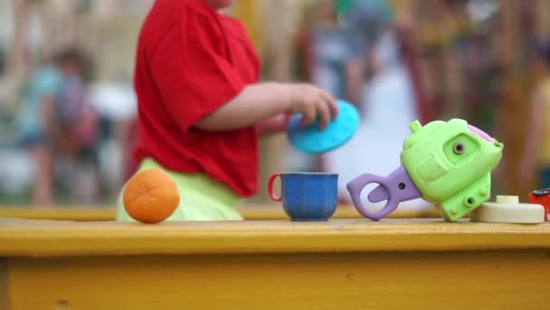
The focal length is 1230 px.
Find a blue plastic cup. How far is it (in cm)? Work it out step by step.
Location: (307, 195)
Edge pixels: (268, 188), (337, 199)
Size in the image = sqrt((337 - 268)^2 + (199 - 188)^2) = 70 px
Real size ≈ 8.3 cm
Distance = focal length * real size / size in the image = 1230 * 8.3 / 70 = 145.8 cm
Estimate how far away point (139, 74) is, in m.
1.785
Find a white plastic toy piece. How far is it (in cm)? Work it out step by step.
Location: (508, 211)
Edge pixels: (473, 211), (544, 212)
Size in the image = sqrt((544 - 473)^2 + (212 - 211)^2) = 71 px
Real size ≈ 8.3 cm
Distance = focal length * real size / size in the image = 1230 * 8.3 / 71 = 143.8 cm
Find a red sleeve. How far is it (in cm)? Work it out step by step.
Location: (194, 70)
Edge pixels: (190, 15), (196, 121)
Size in the image = sqrt((196 - 190)^2 + (121 - 15)^2) = 106 px
Real size ≈ 14.1 cm
Distance = focal length * real size / size in the image = 1230 * 14.1 / 106 = 163.6 cm
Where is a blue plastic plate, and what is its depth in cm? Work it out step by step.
Location: (326, 135)
Edge pixels: (290, 142), (358, 119)
Size in the image = sqrt((358 - 290)^2 + (142 - 119)^2) = 72 px
Real size ≈ 10.4 cm
Distance = focal length * real size / size in the image = 1230 * 10.4 / 72 = 177.7 cm
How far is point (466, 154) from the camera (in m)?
1.456
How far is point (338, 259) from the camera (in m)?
1.353
